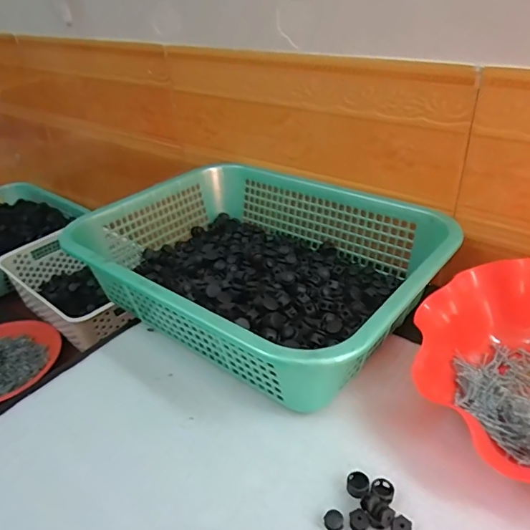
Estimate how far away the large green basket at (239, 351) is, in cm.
52.9
